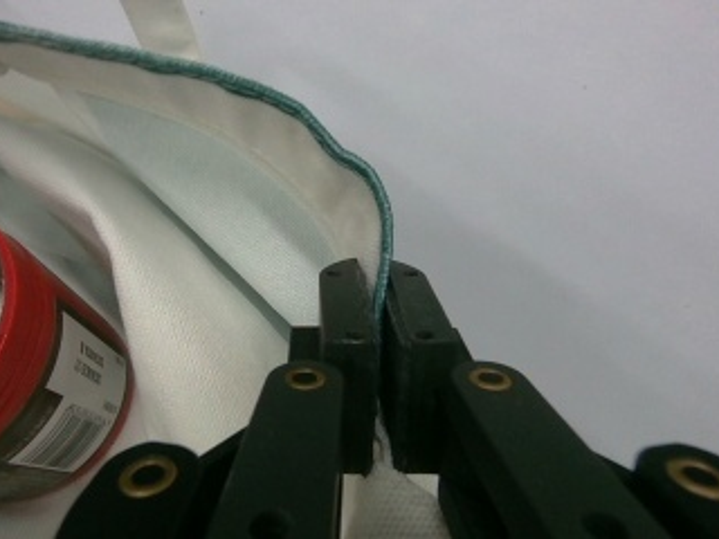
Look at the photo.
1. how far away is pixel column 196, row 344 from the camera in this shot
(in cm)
13.7 centimetres or so.
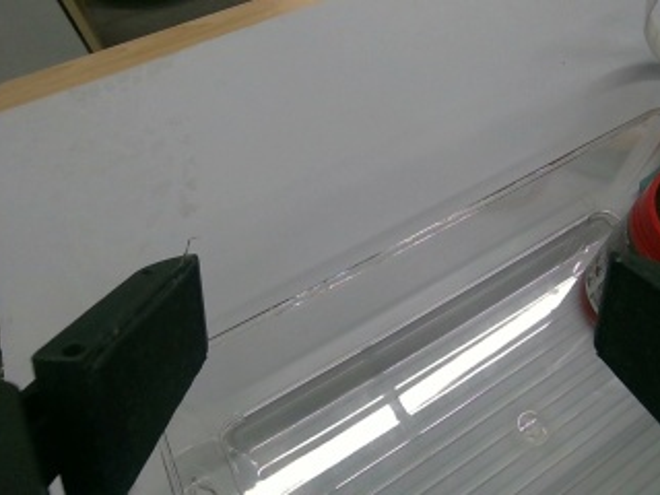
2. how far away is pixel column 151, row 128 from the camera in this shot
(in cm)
34.4 centimetres or so.
